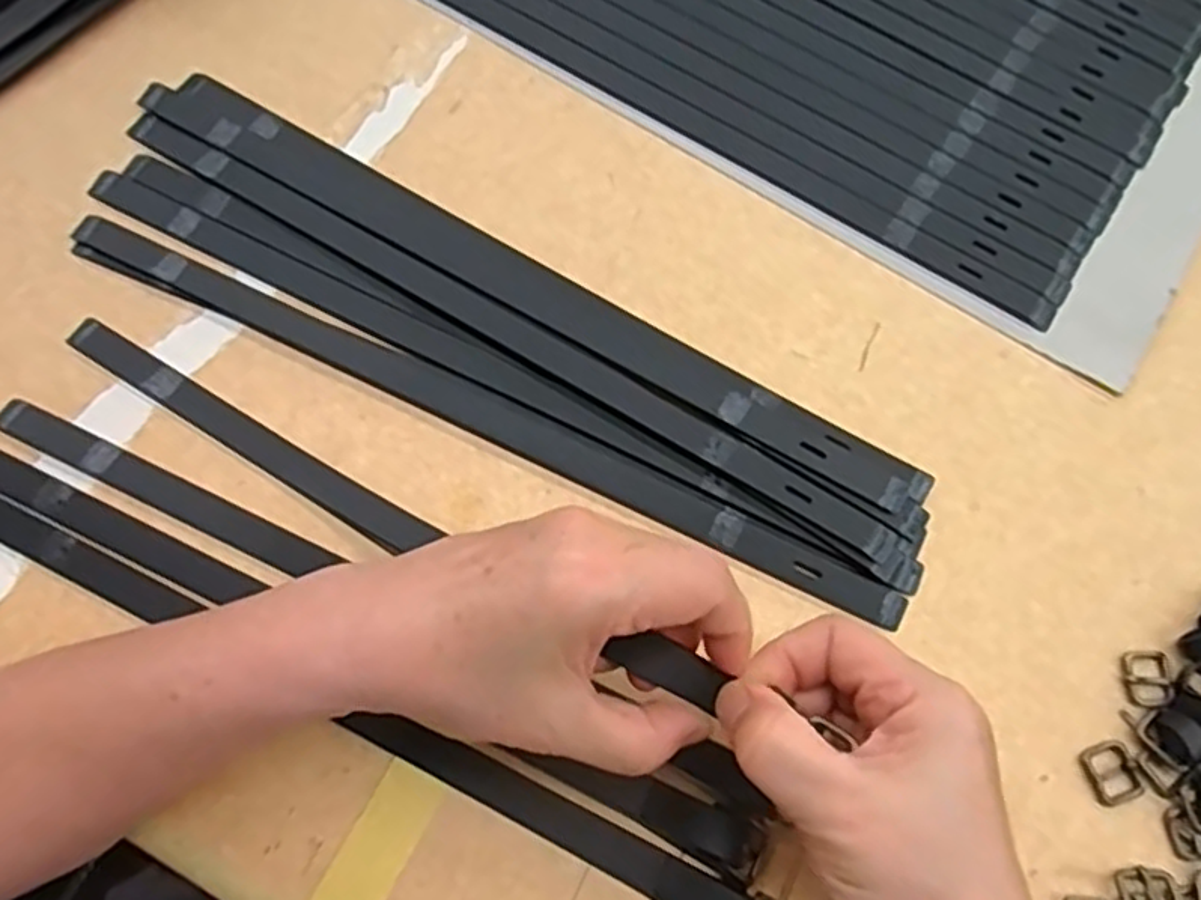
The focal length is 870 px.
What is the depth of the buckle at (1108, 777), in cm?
34.2
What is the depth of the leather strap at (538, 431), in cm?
38.7
